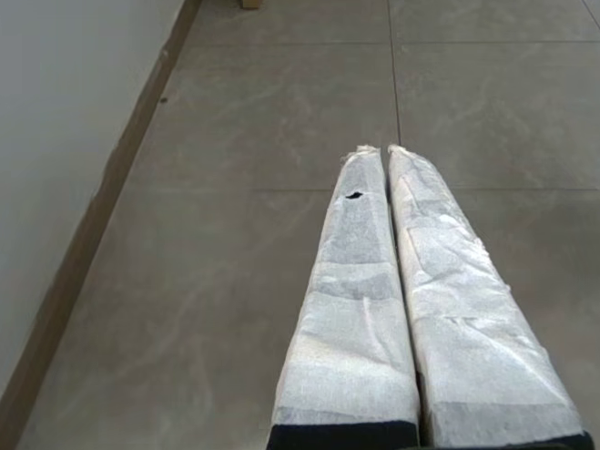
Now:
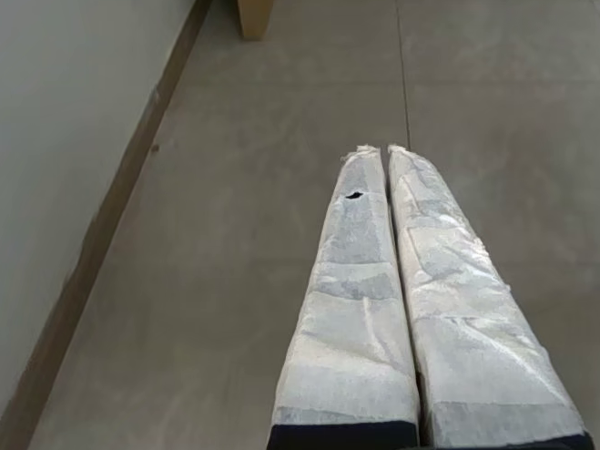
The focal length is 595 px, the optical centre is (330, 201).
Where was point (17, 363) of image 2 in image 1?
[52, 263]
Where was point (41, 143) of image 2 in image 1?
[70, 75]
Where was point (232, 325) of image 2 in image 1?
[238, 240]
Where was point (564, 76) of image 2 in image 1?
[537, 37]
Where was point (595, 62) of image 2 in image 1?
[567, 25]
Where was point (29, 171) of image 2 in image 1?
[61, 97]
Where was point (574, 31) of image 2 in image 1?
out of view
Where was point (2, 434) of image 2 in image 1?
[41, 319]
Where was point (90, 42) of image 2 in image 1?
out of view
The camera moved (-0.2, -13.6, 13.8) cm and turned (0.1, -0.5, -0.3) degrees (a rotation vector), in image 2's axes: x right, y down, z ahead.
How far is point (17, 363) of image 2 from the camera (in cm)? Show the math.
Same point in image 1: (52, 263)
Lens distortion: small
With the camera's turn undone = (52, 263) rotated by (-0.1, 0.5, 0.3) degrees = (58, 262)
Disparity in y = 262 - 363 = -101 px
Pixels from centre = 262 - 201 = 61 px
Depth = (focal length · move down - pixels from centre · move ahead) / disparity = (595 · (-13.6) - 61 · 13.8) / (-101) = (-8092 - 841.8) / (-101) = -8933.8 / (-101) = 88.5 cm
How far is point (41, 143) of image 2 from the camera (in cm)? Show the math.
Same point in image 1: (70, 75)
Lens distortion: small
With the camera's turn undone = (70, 75) rotated by (-0.1, 0.5, 0.3) degrees = (77, 75)
Disparity in y = 75 - 143 = -68 px
Pixels from centre = 75 - 201 = -126 px
Depth = (focal length · move down - pixels from centre · move ahead) / disparity = (595 · (-13.6) - (-126) · 13.8) / (-68) = (-8092 - (-1738.8)) / (-68) = -6353.2 / (-68) = 93.4 cm
